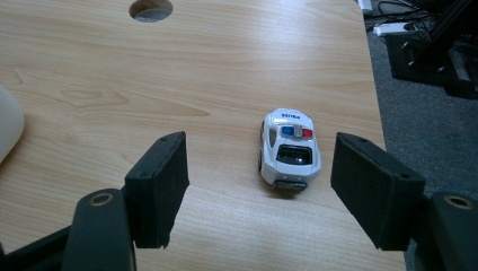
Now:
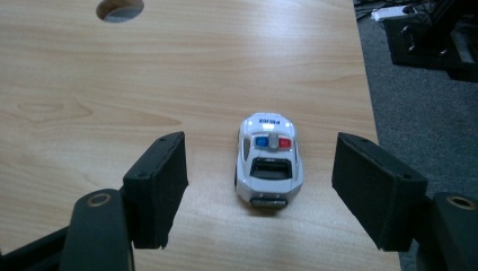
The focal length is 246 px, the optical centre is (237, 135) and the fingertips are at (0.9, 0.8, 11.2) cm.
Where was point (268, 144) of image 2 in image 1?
[293, 133]
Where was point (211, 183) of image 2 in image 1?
[237, 168]
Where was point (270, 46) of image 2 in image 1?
[288, 51]
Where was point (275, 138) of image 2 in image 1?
[299, 128]
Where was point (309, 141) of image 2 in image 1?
[323, 136]
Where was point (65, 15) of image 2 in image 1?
[101, 12]
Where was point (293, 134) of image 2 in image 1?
[312, 128]
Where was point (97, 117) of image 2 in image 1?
[133, 106]
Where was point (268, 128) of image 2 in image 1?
[291, 121]
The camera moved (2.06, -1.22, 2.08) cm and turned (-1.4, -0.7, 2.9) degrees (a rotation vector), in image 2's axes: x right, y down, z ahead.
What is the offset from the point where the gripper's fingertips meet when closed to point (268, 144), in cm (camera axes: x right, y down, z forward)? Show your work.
Match in image 1: (293, 133)
Lens distortion: small
With the camera's turn undone = (293, 133) rotated by (1.4, 0.7, -2.9) degrees = (296, 124)
Disparity in x = 296 - 268 = 28 px
Pixels from centre = 296 - 237 = 59 px
Depth = (focal length * move right - pixels from centre * move ahead) / disparity = (246 * 2.06 - 59 * 2.08) / 28 = (506.76 - 122.72) / 28 = 384.04 / 28 = 13.7 cm
Right of the camera = (x - centre x) * depth / focal length = (268 - 237) * 13.7 / 246 = 1.7 cm
Down from the camera = (y - centre y) * depth / focal length = (144 - 135) * 13.7 / 246 = 0.5 cm
From the fingertips = (right, down, depth) - fingertips = (1.7, 0.5, 13.7) - (0.9, 0.8, 11.2) = (0.8, -0.3, 2.5) cm
Between the fingers? no
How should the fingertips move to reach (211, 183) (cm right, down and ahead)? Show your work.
Match in image 1: (237, 168)
Lens distortion: small
With the camera's turn undone = (237, 168) rotated by (1.4, 0.7, -2.9) degrees = (242, 162)
Disparity in x = 242 - 211 = 31 px
Pixels from centre = 242 - 237 = 5 px
Depth = (focal length * move right - pixels from centre * move ahead) / disparity = (246 * 2.06 - 5 * 2.08) / 31 = (506.76 - 10.4) / 31 = 496.36 / 31 = 16.0 cm
Right of the camera = (x - centre x) * depth / focal length = (211 - 237) * 16.0 / 246 = -1.7 cm
Down from the camera = (y - centre y) * depth / focal length = (183 - 135) * 16.0 / 246 = 3.1 cm
From the fingertips = (right, down, depth) - fingertips = (-1.7, 3.1, 16.0) - (0.9, 0.8, 11.2) = (-2.6, 2.3, 4.8) cm
Between the fingers? no
